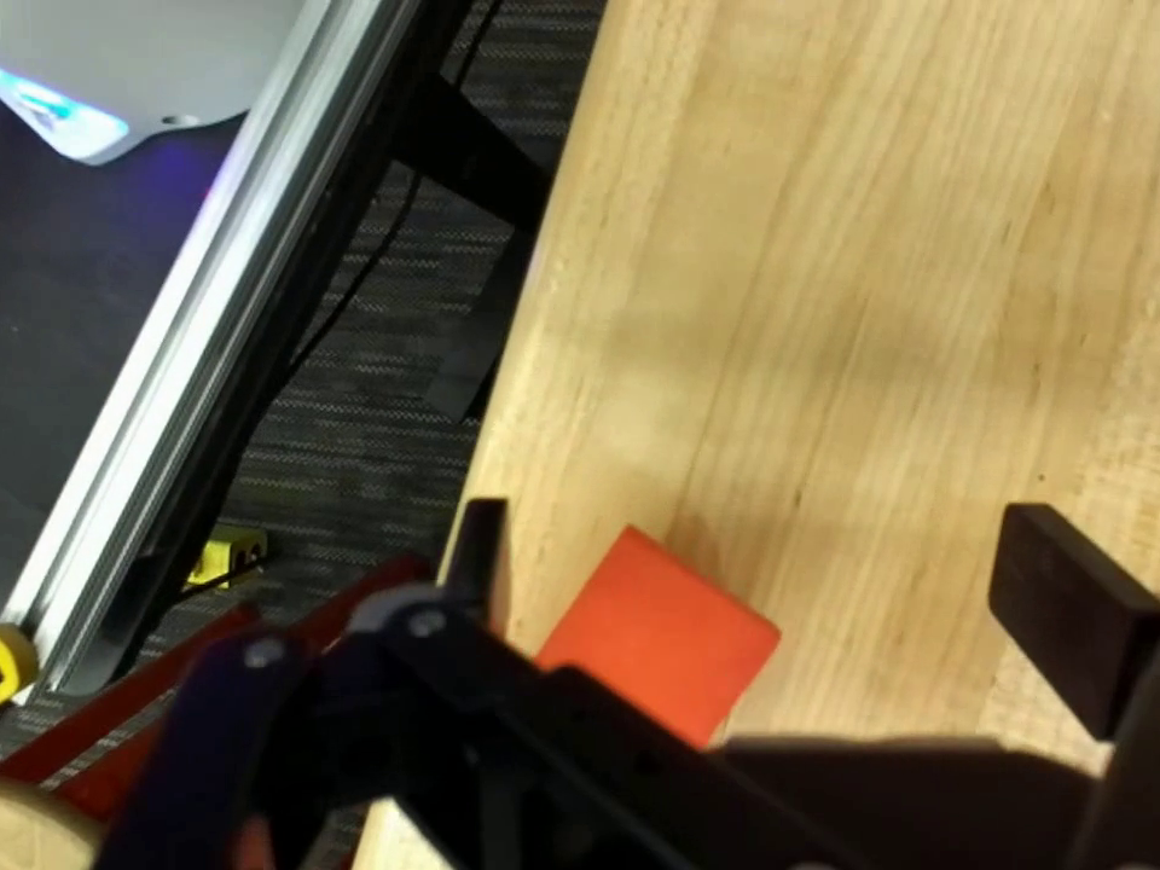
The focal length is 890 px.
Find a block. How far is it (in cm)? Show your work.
Location: (660, 633)
Endpoints: (580, 591), (738, 701)
Apparent size = sqrt((738 - 580)^2 + (701 - 591)^2) = 193 px
Real size: about 3.7 cm
Depth = focal length * real size / apparent size = 890 * 3.7 / 193 = 17.1 cm
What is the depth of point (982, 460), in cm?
19.9
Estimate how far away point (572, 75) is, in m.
1.235
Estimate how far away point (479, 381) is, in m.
1.245
